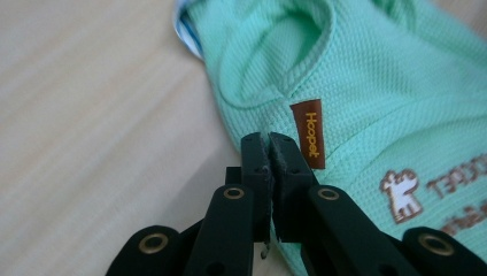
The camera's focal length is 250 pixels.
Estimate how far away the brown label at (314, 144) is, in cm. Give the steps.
Actual size ≈ 2.9 cm
Endpoints: (305, 101), (320, 168)
Size in pixels = √((320 − 305)² + (168 − 101)²) = 69 px
Distance = focal length × actual size ÷ size in pixels = 250 × 2.9 ÷ 69 = 10.5 cm
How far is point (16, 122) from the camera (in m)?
0.13
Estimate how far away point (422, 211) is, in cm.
10.0
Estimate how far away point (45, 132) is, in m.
0.13
